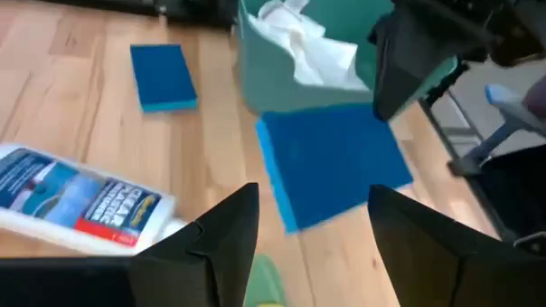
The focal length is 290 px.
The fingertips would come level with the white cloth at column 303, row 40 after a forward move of three hundred five millimetres.
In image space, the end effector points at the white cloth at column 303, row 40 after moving up.
